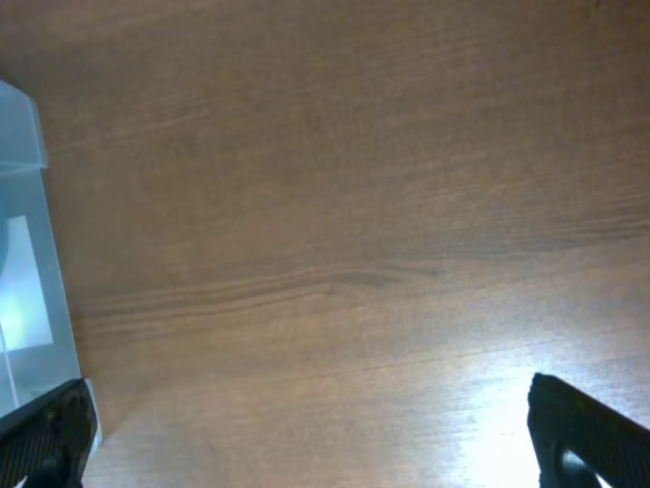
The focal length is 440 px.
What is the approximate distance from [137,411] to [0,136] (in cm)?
27.1

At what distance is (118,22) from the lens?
1.280 ft

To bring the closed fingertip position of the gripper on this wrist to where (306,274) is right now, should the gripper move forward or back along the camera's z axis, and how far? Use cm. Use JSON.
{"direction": "forward", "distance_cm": 30.1}

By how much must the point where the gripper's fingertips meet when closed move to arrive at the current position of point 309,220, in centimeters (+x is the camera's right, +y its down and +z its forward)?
(-0.9, -5.6, 29.8)

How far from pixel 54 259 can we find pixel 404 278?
32.5 centimetres

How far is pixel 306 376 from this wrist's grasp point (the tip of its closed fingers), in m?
0.317

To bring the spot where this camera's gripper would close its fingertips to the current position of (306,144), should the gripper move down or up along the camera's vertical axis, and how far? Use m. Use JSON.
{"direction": "up", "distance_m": 0.123}

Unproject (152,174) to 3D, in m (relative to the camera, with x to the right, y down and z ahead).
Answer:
(-0.159, -0.064, 0.396)

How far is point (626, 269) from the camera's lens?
1.267 feet

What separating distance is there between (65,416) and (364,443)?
0.362 m

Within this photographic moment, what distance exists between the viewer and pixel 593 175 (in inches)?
15.09

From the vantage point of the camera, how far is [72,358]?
40.2 centimetres

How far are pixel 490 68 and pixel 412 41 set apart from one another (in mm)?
71

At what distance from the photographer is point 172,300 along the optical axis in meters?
0.401

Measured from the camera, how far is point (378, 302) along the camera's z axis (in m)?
0.394

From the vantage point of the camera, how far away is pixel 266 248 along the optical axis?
0.395 meters

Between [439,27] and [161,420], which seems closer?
[439,27]

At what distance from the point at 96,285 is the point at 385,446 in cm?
30.6

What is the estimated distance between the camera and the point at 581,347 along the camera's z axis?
15.39 inches

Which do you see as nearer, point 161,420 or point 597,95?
point 597,95

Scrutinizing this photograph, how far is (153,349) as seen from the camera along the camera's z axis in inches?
15.88

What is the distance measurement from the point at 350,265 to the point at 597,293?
0.213m

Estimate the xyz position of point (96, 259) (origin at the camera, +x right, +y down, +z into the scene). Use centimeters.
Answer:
(-21.5, 1.5, 40.1)

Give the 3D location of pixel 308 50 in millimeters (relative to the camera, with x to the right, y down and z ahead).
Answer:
(-15, -170, 386)
